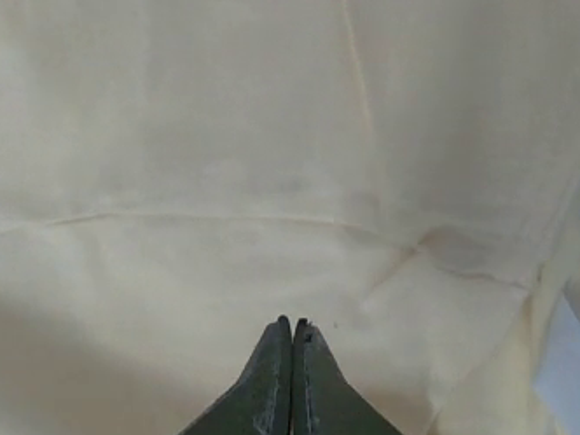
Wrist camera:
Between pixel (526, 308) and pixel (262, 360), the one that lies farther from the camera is pixel (526, 308).
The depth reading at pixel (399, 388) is 197 millimeters.
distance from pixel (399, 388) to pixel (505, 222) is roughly 59 millimeters
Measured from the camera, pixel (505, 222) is 171 millimeters away.
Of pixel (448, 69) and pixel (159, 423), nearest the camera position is pixel (448, 69).
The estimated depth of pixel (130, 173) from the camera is 183 millimeters.
